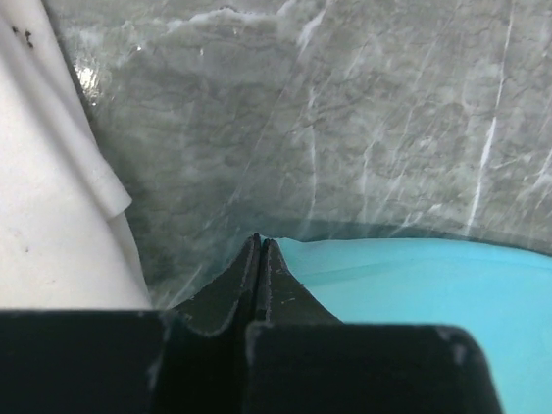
Estimate the true distance between the spot at pixel (176,75) and the spot at pixel (208,151). About 38 mm apart.
Find out if the spot at pixel (326,274) is farther than 500 mm from the camera
True or false? False
Compute the depth of the spot at pixel (550,123) in camera coordinates. That's 261 mm.
In three-dimensional space, how far apart are the spot at pixel (65,78) and the spot at pixel (326,200)? Roughly 140 mm.
Does the camera see the spot at pixel (326,200) at a greater distance than the spot at pixel (65,78)? True or false? True
